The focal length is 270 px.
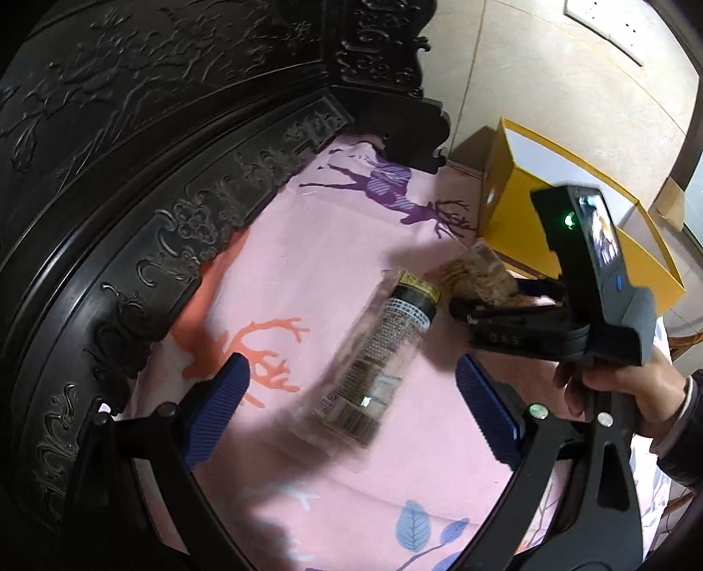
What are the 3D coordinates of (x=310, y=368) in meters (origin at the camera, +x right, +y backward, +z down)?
(-0.031, -0.200, 0.069)

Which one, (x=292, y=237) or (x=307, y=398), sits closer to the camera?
(x=307, y=398)

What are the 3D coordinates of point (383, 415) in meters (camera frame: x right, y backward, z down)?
(0.023, -0.173, 0.096)

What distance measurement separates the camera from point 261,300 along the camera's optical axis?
0.230 metres

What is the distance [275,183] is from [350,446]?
0.769ft

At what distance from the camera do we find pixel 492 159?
0.328m

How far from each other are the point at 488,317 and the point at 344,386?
0.109m

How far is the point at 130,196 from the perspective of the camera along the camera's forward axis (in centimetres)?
13.1

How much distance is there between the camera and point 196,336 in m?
0.200

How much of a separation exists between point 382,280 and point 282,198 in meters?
0.164

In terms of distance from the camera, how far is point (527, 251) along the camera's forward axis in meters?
0.249

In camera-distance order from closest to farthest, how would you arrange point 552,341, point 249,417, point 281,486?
point 552,341 → point 281,486 → point 249,417

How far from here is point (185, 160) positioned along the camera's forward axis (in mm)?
168

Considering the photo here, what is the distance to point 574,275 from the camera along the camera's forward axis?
113 millimetres

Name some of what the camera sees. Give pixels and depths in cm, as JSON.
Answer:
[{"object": "bag", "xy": [479, 277], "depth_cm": 23.1}, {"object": "yellow box", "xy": [519, 198], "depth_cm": 21.5}, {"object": "dark carved wooden headboard", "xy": [154, 176], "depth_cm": 14.5}, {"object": "pink sheet", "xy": [308, 246], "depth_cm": 27.6}]

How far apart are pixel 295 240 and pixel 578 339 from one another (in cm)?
26.3

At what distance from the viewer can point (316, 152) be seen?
0.986ft

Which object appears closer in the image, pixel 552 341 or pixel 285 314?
pixel 552 341
